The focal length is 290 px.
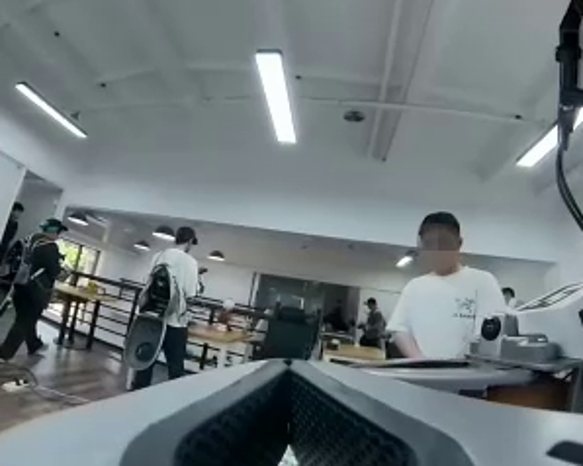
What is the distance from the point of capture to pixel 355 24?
2448 millimetres

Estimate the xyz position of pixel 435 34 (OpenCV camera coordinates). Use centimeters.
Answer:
(127.7, -173.1, 213.2)

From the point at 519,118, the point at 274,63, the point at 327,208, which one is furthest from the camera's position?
the point at 327,208

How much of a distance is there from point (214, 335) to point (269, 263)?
106.10 inches

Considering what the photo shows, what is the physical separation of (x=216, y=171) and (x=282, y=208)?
4.074ft

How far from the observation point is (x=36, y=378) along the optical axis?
2.073 metres

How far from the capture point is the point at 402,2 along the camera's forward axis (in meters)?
2.097

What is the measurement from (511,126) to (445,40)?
5.279 ft

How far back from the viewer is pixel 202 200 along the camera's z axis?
4.391 metres

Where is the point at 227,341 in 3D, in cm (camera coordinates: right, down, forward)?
(-60.3, 104.5, 270.9)

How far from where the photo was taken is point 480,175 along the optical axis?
397.8 centimetres

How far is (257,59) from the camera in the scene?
2.043 metres

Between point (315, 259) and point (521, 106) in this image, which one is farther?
point (315, 259)

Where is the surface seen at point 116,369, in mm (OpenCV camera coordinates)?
(-2204, 1755, 3251)

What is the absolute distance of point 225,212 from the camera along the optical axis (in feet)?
14.145

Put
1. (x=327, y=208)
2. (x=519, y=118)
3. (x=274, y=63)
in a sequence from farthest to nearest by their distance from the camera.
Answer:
(x=327, y=208)
(x=519, y=118)
(x=274, y=63)

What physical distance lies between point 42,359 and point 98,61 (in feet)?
12.937

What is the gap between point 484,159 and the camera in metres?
3.859

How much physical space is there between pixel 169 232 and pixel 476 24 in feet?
18.571

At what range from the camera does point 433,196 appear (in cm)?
401.6

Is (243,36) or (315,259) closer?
(243,36)

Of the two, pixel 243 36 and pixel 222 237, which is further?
pixel 222 237

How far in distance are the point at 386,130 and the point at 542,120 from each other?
6.355 feet
